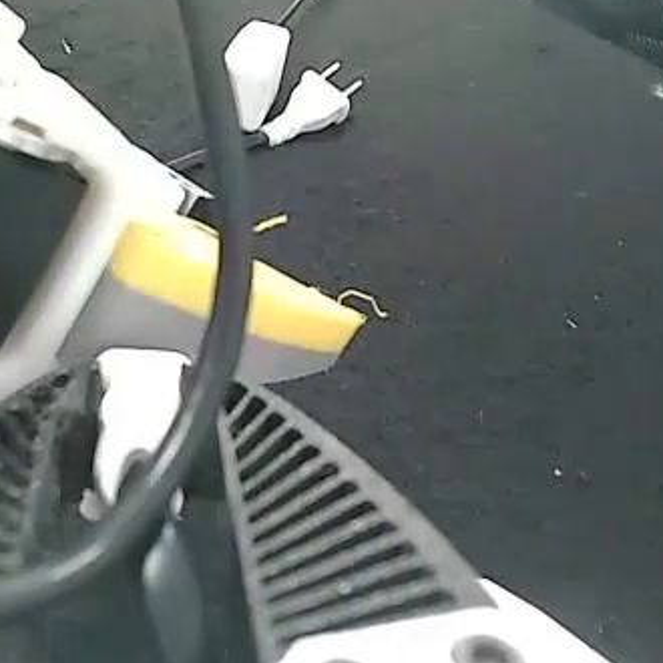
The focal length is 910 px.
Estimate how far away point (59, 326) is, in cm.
13.1
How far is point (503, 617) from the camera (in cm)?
7.9
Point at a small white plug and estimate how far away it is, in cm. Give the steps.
Position in the image: (318, 105)
Edge pixels: (292, 95), (334, 126)
Size in the image = sqrt((334 - 292)^2 + (126 - 95)^2) = 52 px
Actual size: about 2.3 cm
Distance = focal length * actual size / size in the image = 910 * 2.3 / 52 = 40.2 cm
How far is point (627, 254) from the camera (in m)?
0.335
